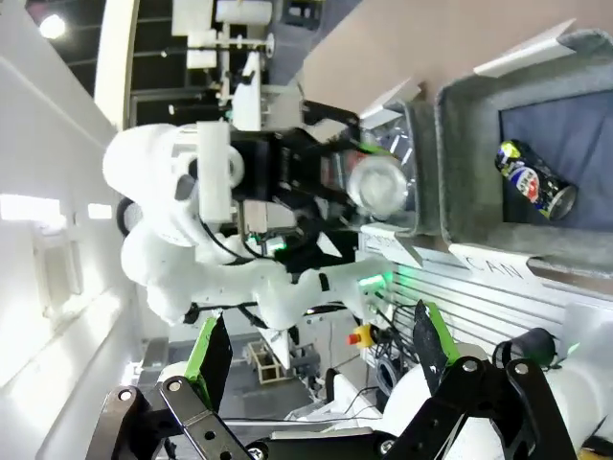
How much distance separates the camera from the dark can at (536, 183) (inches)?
13.5 in
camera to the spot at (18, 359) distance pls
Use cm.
159.5 cm
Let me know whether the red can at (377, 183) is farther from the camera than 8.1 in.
yep
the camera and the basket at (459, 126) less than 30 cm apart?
nope
